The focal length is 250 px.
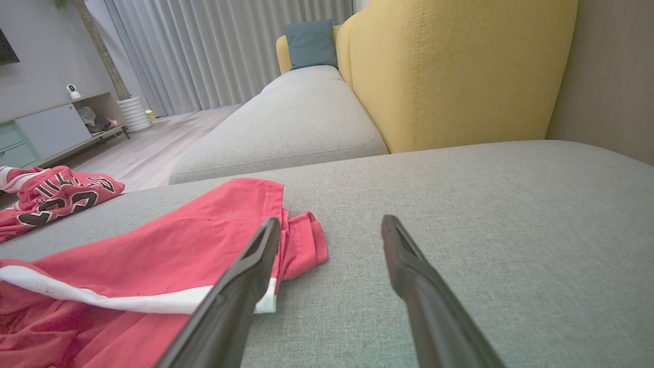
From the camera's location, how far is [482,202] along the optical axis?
0.254 meters

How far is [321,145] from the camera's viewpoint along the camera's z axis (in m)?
0.585

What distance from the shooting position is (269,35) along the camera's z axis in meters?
3.145

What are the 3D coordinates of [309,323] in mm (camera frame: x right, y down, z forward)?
(-12, 81, 171)

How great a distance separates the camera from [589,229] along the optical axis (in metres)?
0.204

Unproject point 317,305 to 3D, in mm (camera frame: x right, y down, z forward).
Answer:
(-7, 73, 181)

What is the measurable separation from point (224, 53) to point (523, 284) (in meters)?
3.941

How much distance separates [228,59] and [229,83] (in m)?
0.293

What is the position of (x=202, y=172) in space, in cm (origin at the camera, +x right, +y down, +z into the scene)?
(-29.4, -7.5, 59.1)

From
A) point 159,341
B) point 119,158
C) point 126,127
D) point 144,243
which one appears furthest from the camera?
point 126,127

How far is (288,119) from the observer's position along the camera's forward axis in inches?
28.23

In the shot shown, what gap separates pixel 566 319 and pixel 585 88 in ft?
1.662

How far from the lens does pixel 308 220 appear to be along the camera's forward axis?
0.227 metres

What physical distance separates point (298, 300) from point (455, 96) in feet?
1.516

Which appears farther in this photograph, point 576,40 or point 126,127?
point 126,127

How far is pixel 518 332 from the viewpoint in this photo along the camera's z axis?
0.148 metres

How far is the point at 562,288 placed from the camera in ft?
0.542

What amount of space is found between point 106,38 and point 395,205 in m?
4.169

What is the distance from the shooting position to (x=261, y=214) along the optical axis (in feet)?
0.789

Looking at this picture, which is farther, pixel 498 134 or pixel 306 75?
pixel 306 75

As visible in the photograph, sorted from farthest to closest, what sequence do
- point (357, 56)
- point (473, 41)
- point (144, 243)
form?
1. point (357, 56)
2. point (473, 41)
3. point (144, 243)

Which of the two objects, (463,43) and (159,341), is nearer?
(159,341)

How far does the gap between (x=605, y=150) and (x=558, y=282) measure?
33.5cm
